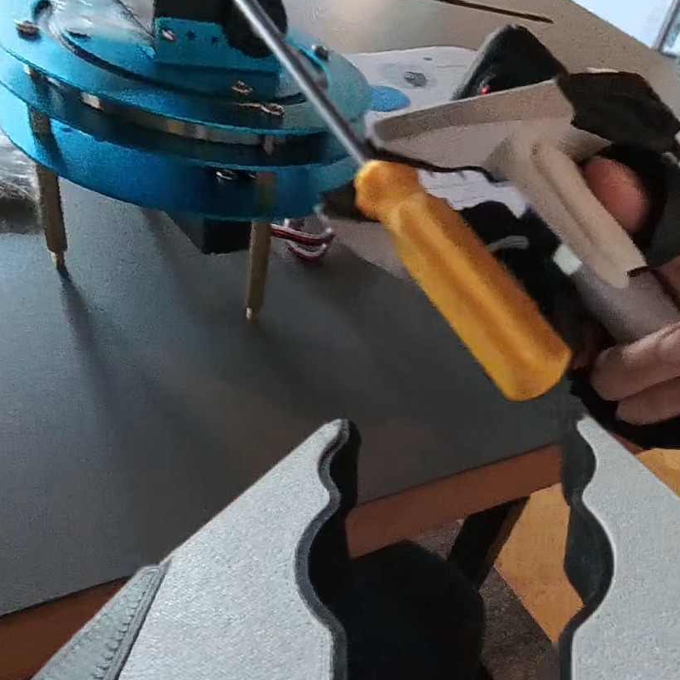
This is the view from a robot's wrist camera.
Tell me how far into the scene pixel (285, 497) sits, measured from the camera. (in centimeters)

10.7 centimeters.

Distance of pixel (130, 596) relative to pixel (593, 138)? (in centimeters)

17.3 centimeters.

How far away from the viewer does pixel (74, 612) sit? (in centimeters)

16.9 centimeters.

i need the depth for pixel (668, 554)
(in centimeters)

8.2 centimeters.

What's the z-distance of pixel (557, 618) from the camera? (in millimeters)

1414 millimeters.

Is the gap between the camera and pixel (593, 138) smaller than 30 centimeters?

Yes.

